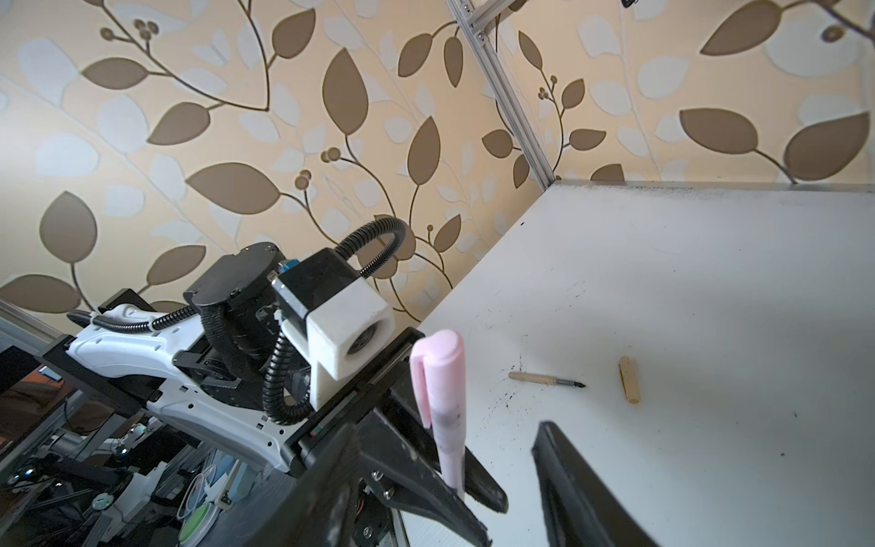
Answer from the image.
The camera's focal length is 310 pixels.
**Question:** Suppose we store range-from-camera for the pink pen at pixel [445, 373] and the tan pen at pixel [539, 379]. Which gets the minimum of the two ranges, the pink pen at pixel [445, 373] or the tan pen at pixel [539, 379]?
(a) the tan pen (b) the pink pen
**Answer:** (b) the pink pen

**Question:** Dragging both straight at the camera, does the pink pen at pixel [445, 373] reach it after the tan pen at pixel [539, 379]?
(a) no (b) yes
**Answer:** (a) no

